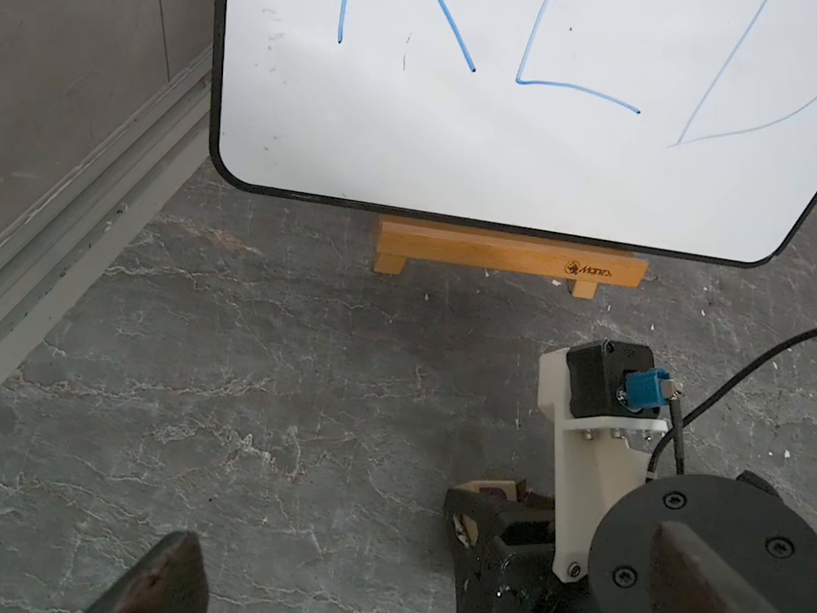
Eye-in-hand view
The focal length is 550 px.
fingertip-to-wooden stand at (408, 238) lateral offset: 1.0 cm to the left.
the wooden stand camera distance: 33.6 cm.
